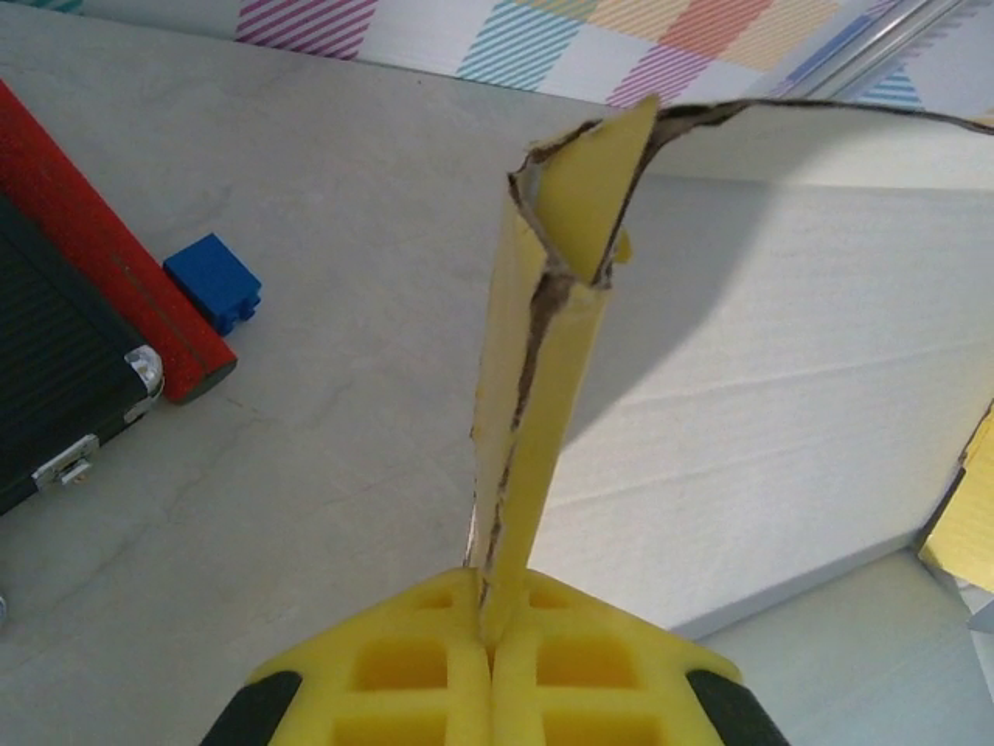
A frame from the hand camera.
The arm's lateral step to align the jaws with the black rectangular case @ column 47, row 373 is 0.172m left.
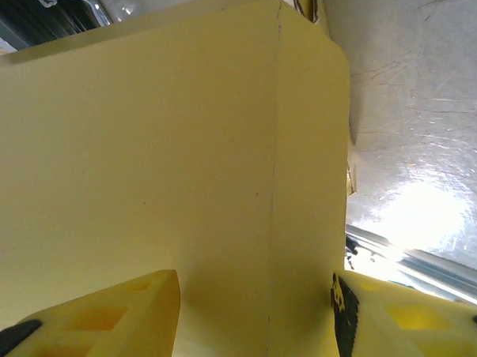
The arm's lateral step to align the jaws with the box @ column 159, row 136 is 0.031m left.
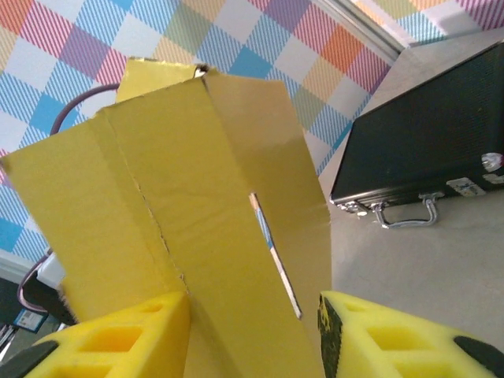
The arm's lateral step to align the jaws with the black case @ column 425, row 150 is 0.246m right.
